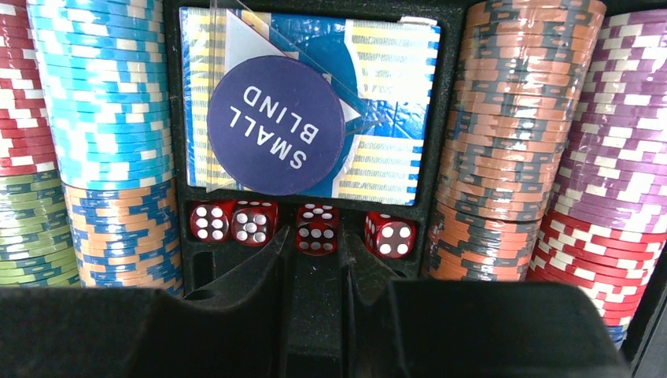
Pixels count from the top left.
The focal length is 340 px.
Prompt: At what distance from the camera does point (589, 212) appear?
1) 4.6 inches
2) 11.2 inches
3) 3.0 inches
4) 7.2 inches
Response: 1) 4.6 inches

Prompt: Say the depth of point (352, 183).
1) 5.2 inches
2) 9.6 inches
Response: 1) 5.2 inches

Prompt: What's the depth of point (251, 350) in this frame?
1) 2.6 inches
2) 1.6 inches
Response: 1) 2.6 inches

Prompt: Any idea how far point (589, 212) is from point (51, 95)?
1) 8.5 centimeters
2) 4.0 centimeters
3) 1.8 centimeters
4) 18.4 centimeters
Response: 4) 18.4 centimeters

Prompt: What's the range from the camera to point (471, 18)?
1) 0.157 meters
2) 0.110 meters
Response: 2) 0.110 meters

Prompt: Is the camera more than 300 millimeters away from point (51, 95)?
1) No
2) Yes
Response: 1) No

